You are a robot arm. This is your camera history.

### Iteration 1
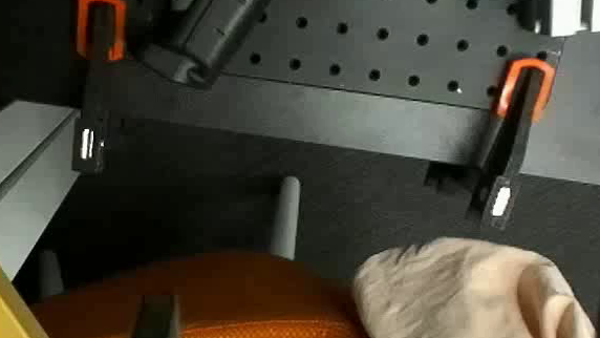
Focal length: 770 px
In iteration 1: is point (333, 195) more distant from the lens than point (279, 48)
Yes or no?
yes


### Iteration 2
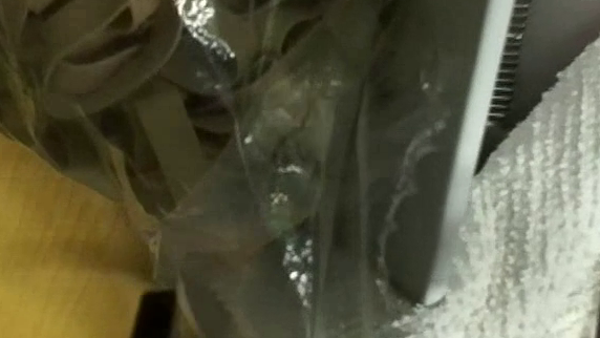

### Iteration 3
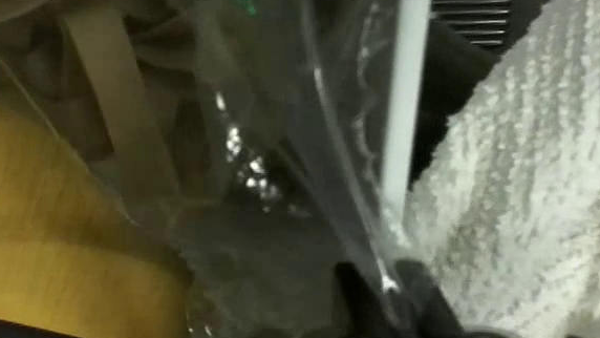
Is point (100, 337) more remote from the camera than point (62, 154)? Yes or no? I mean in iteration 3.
yes

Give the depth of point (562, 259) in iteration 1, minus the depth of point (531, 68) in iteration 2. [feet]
3.3 ft

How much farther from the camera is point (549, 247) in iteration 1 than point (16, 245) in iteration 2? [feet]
3.1 ft

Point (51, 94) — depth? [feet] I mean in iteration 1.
1.6 ft

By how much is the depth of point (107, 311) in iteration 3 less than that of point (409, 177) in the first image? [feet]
2.9 ft

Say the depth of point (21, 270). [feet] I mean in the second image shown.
1.3 ft

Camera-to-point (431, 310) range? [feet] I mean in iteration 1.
1.9 ft

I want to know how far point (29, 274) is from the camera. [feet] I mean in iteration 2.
1.3 ft

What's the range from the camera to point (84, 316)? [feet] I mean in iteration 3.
1.3 ft

